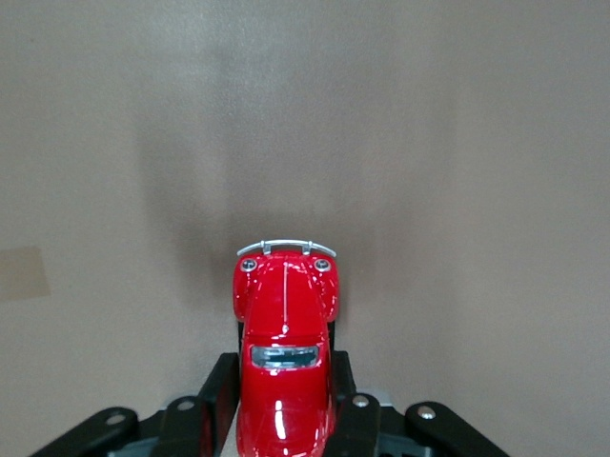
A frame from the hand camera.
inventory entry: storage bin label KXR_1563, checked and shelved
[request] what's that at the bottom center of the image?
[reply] a red toy car
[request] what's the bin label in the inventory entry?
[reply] the bin label is KXR_1563.
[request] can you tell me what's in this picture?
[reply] a shiny red toy car is held between the black jaws of a gripper, seen from above against a plain greyish-beige surface.
[request] Give me the direct distance from the point at [592, 205] to the red beetle toy at [284, 357]. Answer in millimetres. Roughly is fine.
[reply] 164
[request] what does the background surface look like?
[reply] it's a plain, smooth greyish-beige surface with a slight sheen.
